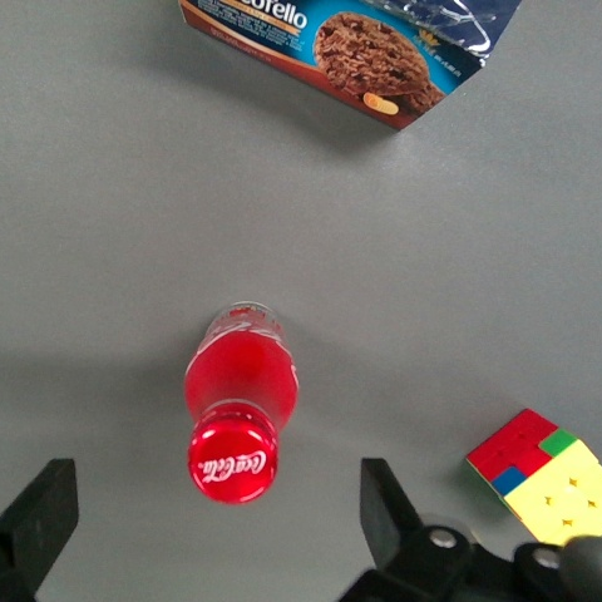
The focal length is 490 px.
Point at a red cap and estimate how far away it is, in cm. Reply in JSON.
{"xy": [233, 439], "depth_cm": 14.1}
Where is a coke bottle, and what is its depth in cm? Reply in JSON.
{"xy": [242, 385], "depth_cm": 17.1}
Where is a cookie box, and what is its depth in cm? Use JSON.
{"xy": [390, 57], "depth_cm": 23.2}
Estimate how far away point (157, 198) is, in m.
0.318
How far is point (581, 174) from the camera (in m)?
0.311
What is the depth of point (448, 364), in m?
0.328
